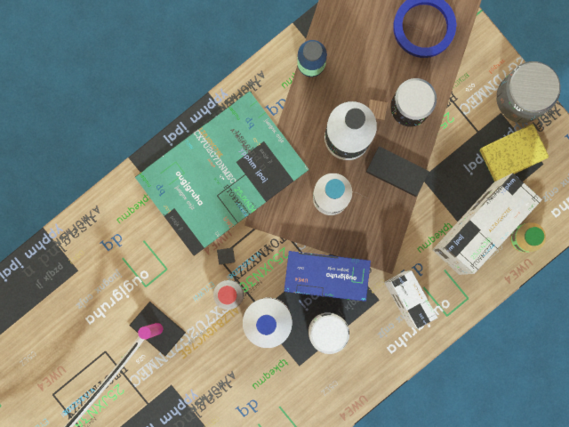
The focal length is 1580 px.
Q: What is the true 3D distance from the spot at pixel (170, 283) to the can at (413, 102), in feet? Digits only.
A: 1.6
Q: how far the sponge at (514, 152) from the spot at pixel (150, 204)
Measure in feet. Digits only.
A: 2.0
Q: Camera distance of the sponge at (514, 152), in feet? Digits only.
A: 8.5
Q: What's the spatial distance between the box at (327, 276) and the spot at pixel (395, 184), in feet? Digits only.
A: 0.6
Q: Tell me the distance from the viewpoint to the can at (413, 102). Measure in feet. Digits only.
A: 8.2
